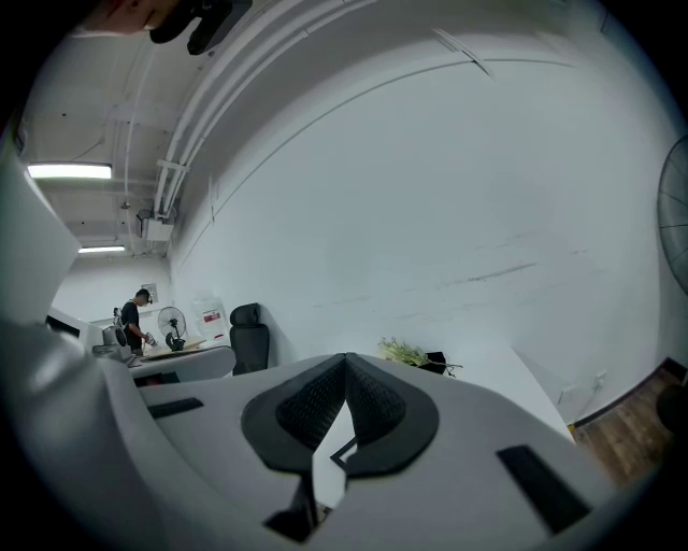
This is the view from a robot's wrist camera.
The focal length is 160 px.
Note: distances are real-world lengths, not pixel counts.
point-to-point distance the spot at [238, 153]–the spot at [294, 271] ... 148.4 cm.
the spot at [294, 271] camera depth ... 93.2 cm.
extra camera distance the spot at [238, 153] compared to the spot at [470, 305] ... 71.4 cm.
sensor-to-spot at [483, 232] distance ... 50.0 cm.
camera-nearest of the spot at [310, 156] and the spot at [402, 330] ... The spot at [402, 330].
